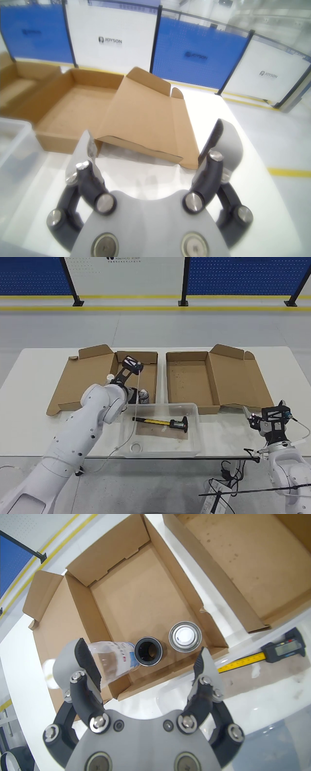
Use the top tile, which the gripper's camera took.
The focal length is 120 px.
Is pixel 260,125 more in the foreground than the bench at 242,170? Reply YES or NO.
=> NO
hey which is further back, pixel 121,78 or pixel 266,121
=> pixel 266,121
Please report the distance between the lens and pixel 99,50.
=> 206.4 centimeters
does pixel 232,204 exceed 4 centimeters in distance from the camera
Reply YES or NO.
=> YES
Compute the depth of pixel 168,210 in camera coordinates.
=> 5.6 centimeters
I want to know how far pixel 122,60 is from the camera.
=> 214.9 centimeters
